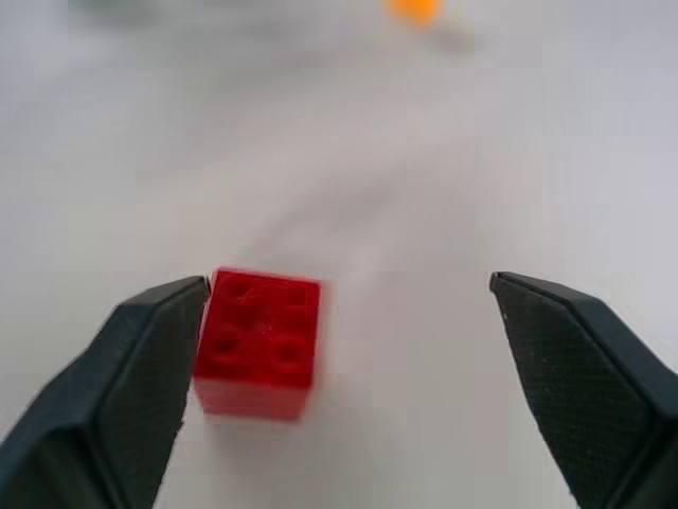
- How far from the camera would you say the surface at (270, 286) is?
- 12.3 centimeters
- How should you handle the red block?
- Center it between your fingers, then close them gently on its sides.
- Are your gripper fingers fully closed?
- No, there is a wide gap between them.
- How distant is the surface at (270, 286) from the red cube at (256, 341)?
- 1.8 centimeters
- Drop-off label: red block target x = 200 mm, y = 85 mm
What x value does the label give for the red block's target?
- 200 mm
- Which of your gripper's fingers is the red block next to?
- The left finger
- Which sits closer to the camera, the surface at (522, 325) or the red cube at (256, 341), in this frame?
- the surface at (522, 325)
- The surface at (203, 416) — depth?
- 12.8 centimeters
